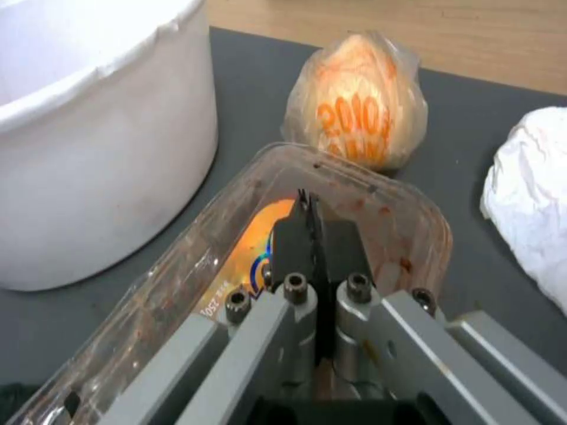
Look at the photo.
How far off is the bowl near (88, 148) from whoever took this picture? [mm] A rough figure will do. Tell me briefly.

Maybe 133 mm.

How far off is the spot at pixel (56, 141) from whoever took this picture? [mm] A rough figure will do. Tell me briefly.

Maybe 122 mm.

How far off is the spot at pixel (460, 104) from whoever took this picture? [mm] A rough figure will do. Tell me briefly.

Maybe 229 mm.

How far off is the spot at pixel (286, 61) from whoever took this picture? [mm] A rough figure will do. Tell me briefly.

Maybe 315 mm.

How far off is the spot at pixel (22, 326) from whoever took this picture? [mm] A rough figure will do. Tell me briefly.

Maybe 169 mm.

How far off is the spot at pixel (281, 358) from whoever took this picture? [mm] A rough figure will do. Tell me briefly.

Maybe 79 mm.

